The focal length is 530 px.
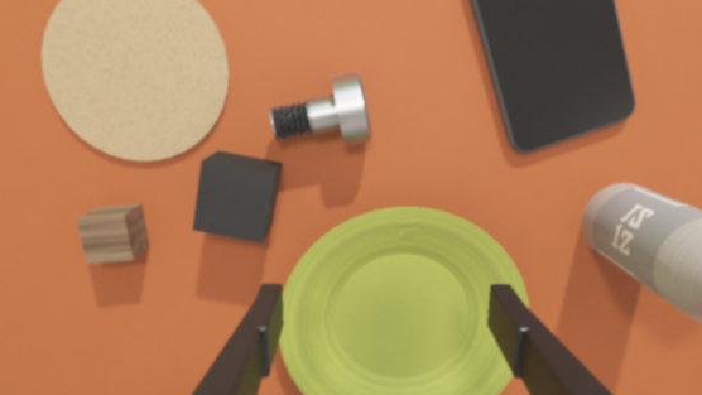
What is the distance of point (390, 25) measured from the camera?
0.30 m

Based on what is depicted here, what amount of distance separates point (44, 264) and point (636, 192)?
1.158 feet

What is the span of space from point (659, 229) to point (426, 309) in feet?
0.46

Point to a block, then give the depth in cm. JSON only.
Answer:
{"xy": [236, 196], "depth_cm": 27.8}

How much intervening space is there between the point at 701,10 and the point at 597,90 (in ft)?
0.24

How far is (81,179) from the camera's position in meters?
0.31

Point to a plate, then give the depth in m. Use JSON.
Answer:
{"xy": [398, 321], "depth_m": 0.332}

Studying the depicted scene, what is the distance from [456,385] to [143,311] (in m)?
0.20

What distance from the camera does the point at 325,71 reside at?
30.1 centimetres

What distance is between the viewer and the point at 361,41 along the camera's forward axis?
0.30m

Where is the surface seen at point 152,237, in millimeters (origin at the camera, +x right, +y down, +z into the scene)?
(-121, 25, 323)

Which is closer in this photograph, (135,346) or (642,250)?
(642,250)

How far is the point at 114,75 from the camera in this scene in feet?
0.97

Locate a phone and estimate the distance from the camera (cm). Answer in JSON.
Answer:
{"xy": [553, 58], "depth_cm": 29.3}

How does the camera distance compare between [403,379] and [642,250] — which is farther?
[403,379]

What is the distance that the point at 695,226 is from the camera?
23.6cm

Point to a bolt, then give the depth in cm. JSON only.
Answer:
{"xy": [327, 112], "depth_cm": 27.8}

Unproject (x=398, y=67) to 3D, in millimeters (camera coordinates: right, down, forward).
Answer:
(27, -74, 301)

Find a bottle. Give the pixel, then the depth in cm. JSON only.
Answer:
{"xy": [679, 254], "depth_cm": 23.1}

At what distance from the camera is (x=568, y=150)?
1.026ft

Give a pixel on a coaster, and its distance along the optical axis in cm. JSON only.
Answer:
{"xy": [135, 67], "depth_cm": 29.6}

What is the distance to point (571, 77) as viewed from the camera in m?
0.29
